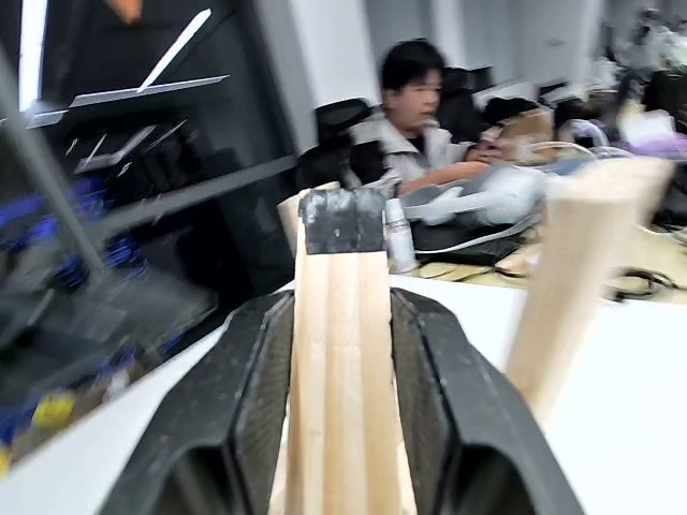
What is the distance between the camera and the wooden bar at (x=340, y=323)?
1) 2.0 cm
2) 9.0 cm
3) 4.2 cm
4) 19.3 cm
2) 9.0 cm
How far from the camera would you say point (x=417, y=300) is?
1) 18.3 cm
2) 8.5 cm
3) 39.3 cm
2) 8.5 cm
Please report the distance between the lens and point (x=417, y=149).
1) 63.5 cm
2) 114.9 cm
2) 114.9 cm
What's the distance from my viewpoint to point (x=315, y=214)?
1) 10.2 cm
2) 22.0 cm
1) 10.2 cm
Could you check if point (x=454, y=325) is closer to the camera than 9 cm?
1) Yes
2) No
1) Yes
